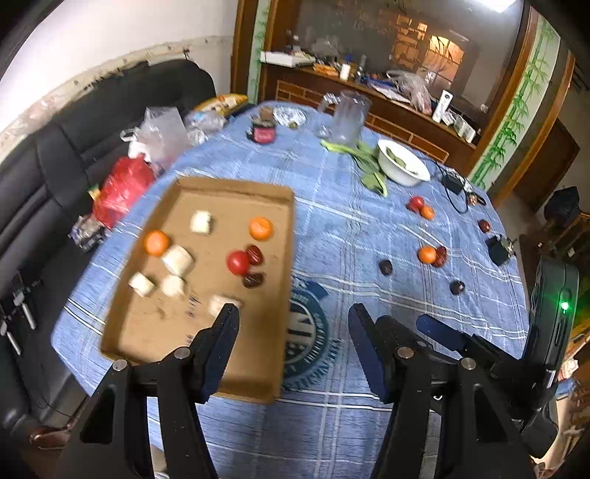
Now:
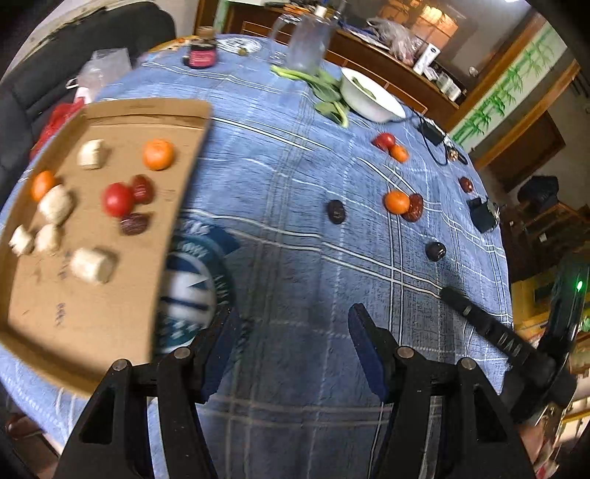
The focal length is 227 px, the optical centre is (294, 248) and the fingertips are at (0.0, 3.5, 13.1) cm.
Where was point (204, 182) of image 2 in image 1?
[298, 251]
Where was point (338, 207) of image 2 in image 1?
[387, 264]
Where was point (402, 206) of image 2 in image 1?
[430, 257]
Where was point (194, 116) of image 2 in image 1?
[281, 197]
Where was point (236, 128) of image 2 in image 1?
[309, 206]
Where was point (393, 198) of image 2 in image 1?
[424, 252]
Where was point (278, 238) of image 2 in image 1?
[351, 288]
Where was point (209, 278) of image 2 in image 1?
[310, 315]
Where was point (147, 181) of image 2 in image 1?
[257, 250]
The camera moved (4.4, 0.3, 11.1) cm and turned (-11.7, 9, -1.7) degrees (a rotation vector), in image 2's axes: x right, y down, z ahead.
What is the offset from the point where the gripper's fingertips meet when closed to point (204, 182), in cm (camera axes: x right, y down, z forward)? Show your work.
Same point in image 1: (298, 251)
Lens distortion: too large to triangulate
Depth by eye ≈ 20.5 cm
Right of the camera ≈ -8.8 cm
Down from the camera ≈ -6.5 cm
From the fingertips = (right, down, depth) − fingertips = (-8.8, -6.5, 20.5) − (0.0, 3.5, 13.1) = (-8.8, -10.0, 7.4) cm
Between the fingers? no
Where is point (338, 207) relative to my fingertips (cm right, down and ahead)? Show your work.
Same point in image 1: (387, 264)
Lens distortion: too large to triangulate
Depth by eye ≈ 23.4 cm
Right of the camera ≈ 4.7 cm
Down from the camera ≈ -4.3 cm
From the fingertips = (right, down, depth) − fingertips = (4.7, -4.3, 23.4) − (0.0, 3.5, 13.1) = (4.7, -7.8, 10.3) cm
Between the fingers? no
